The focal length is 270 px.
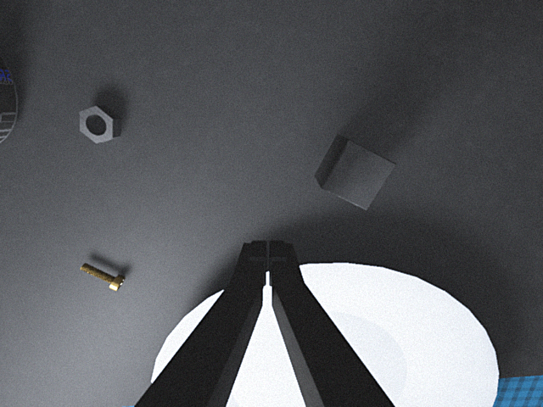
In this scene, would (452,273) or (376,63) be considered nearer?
(376,63)

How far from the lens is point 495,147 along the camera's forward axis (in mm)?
144

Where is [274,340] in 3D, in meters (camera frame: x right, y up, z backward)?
(0.002, -0.096, -0.187)

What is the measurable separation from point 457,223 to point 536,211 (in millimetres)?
45

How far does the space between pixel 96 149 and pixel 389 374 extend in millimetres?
245

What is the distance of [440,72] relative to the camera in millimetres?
131

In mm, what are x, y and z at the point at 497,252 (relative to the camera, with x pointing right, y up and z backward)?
(140, -30, -166)

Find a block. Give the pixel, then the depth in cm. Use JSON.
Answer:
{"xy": [353, 172], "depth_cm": 12.3}

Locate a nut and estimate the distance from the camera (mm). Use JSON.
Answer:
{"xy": [92, 127], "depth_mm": 138}

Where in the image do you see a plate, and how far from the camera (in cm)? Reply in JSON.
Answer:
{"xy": [384, 332], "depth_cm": 18.4}

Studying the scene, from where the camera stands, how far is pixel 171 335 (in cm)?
16.1

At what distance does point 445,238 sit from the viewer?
16.3 centimetres

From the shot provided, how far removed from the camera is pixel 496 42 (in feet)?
0.42

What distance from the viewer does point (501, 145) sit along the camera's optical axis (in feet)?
0.47

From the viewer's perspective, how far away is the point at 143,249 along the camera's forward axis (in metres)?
0.17

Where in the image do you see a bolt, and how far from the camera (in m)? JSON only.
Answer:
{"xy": [104, 275], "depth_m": 0.167}

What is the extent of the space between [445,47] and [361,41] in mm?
40

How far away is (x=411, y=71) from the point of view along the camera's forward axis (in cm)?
13.1

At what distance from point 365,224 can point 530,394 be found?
0.686 feet

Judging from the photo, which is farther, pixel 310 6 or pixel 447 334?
pixel 447 334

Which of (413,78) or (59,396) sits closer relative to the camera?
(413,78)
